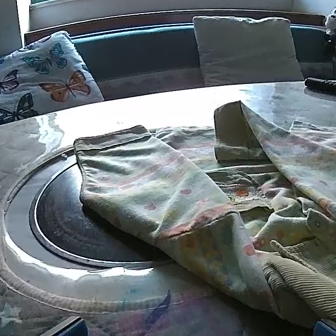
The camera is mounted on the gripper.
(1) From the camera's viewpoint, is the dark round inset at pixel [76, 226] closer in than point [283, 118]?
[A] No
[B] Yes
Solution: [B]
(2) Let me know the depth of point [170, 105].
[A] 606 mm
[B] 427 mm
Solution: [A]
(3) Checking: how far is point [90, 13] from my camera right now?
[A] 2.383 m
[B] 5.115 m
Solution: [A]
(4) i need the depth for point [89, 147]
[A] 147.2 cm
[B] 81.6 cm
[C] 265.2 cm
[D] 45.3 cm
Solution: [D]
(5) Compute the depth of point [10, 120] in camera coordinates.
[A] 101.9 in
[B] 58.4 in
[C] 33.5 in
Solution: [B]
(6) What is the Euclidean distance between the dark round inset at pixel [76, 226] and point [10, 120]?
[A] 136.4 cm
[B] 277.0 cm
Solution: [A]
